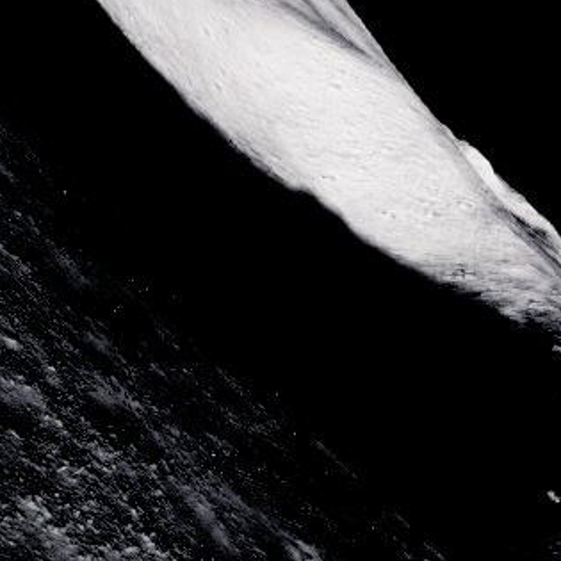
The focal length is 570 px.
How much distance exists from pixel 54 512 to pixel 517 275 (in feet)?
248

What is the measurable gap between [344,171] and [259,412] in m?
70.3

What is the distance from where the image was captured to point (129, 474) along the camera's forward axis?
6394 mm

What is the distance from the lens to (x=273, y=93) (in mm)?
79192

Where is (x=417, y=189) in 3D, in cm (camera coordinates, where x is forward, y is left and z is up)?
(8126, -1839, 1244)

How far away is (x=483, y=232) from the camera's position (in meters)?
78.8

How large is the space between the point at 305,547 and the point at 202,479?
248 cm

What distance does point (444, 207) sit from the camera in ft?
263

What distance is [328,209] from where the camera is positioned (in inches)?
2892

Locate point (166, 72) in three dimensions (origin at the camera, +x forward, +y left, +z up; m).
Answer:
(65.09, 13.45, 23.96)

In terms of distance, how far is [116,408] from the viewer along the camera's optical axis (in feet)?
22.9

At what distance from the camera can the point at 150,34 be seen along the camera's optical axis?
6510cm

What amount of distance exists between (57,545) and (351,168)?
7793 cm

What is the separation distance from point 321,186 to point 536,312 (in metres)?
29.7

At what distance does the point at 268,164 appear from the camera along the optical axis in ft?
236

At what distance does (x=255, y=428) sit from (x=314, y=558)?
2.56 meters

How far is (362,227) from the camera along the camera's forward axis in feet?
243

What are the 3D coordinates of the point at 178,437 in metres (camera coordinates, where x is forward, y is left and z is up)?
(7.92, 1.47, -2.23)
